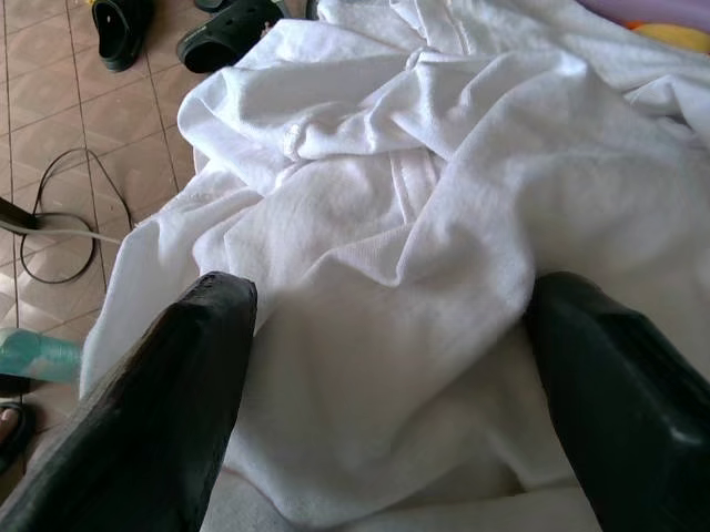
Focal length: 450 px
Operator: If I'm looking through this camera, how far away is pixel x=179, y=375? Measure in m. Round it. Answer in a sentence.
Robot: In this image, the depth of pixel x=179, y=375 is roughly 0.06 metres.
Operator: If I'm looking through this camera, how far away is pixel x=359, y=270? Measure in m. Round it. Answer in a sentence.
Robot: In this image, the depth of pixel x=359, y=270 is roughly 0.10 metres.
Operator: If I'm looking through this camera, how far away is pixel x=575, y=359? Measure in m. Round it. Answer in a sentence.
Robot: In this image, the depth of pixel x=575, y=359 is roughly 0.08 metres.
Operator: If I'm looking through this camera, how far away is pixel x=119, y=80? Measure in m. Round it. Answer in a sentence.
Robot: In this image, the depth of pixel x=119, y=80 is roughly 1.03 metres.
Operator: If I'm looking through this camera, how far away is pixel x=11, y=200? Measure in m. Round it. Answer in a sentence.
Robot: In this image, the depth of pixel x=11, y=200 is roughly 0.96 metres.
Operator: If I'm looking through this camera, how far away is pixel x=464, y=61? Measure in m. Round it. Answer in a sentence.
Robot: In this image, the depth of pixel x=464, y=61 is roughly 0.14 metres.
